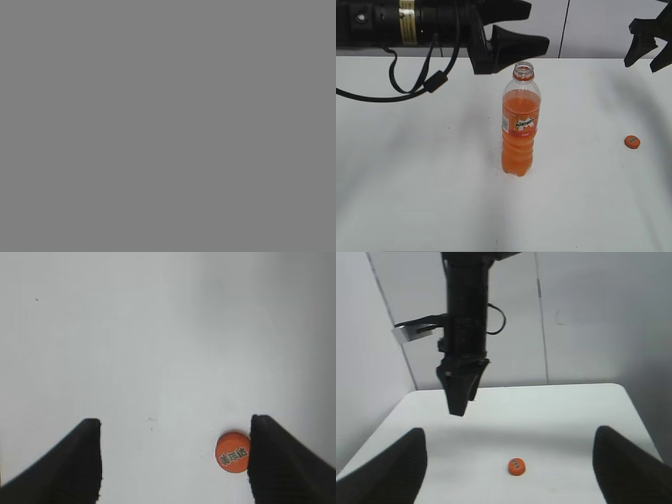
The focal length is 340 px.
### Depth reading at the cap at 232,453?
Roughly 27.1 cm from the viewpoint.

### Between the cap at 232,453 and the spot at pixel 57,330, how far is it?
About 18.0 cm.

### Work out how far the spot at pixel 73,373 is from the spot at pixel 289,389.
Somewhere around 18.2 cm.

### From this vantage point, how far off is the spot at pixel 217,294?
Approximately 25.3 cm.

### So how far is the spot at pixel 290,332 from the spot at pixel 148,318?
roughly 11.0 cm

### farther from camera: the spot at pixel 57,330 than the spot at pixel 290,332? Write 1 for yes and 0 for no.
1

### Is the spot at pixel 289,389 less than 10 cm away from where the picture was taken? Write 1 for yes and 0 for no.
0

